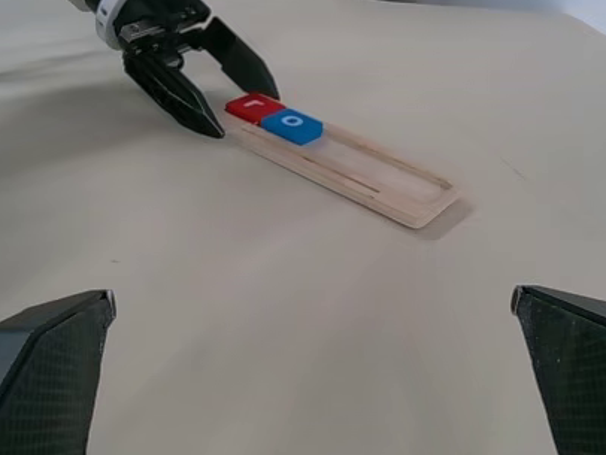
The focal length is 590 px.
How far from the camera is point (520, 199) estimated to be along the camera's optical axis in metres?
0.357

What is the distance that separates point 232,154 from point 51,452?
0.314 m

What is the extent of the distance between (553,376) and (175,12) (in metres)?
0.357

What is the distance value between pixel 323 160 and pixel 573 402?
29.6cm

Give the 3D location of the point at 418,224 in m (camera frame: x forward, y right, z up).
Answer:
(0.317, 0.062, 0.001)

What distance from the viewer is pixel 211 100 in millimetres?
422

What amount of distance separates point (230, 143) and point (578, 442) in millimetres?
330

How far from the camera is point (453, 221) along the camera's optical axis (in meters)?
0.326

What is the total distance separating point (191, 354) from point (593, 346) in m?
0.173

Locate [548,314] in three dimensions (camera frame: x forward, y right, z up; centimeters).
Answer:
(9.2, 3.8, -1.4)

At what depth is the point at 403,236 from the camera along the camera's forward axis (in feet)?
1.019

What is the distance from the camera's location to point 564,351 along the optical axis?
0.282 feet

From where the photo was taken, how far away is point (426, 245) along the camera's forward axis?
304 millimetres

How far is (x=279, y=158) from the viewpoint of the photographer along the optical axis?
36.6 centimetres

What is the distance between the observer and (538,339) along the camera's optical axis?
9.5 centimetres

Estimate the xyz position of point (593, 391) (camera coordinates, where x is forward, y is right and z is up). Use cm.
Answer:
(7.8, 3.9, -2.2)

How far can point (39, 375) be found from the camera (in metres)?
0.070

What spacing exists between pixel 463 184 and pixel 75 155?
9.33 inches
